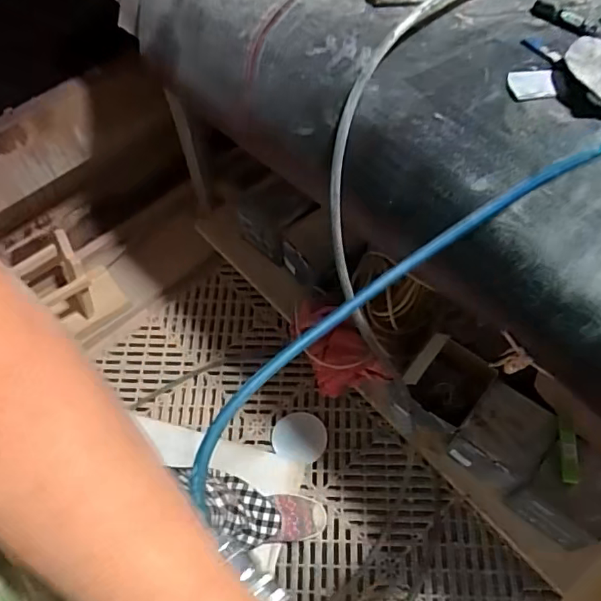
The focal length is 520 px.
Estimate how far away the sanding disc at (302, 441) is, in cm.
114.0
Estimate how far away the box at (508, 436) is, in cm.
90.5
